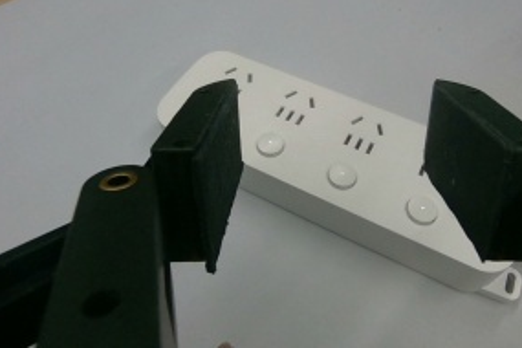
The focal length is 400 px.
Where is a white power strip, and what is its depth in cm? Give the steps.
Location: (330, 151)
Edge pixels: (326, 228), (381, 110)
Span in pixels = √((381 - 326)² + (228 - 110)²) = 130 px
Real span ≈ 7.3 cm
Depth = focal length × real span / span in pixels = 400 × 7.3 / 130 = 22.5 cm
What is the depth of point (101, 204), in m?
0.068
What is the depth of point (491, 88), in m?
0.280
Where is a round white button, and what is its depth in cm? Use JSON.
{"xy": [420, 206], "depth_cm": 19.3}
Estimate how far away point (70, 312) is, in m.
0.049
